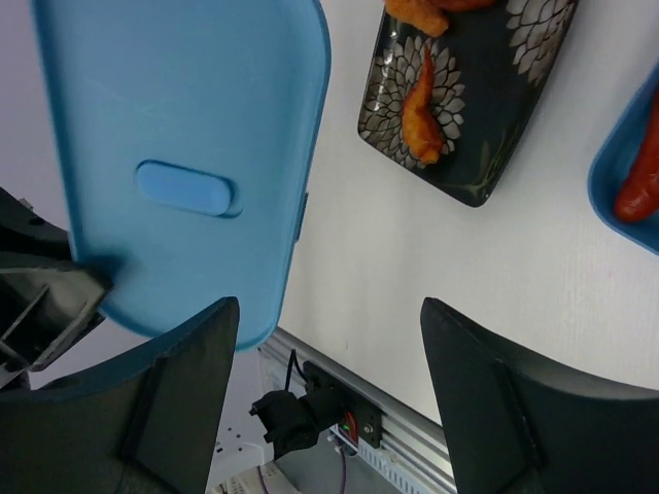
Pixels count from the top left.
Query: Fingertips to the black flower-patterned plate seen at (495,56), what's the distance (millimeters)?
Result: 305 millimeters.
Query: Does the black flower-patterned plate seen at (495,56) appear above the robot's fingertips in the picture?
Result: Yes.
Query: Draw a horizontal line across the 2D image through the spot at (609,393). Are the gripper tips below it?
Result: No.
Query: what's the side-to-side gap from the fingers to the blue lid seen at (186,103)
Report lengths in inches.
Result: My estimate is 2.1 inches to the left.
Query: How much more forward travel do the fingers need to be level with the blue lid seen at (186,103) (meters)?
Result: 0.057 meters.
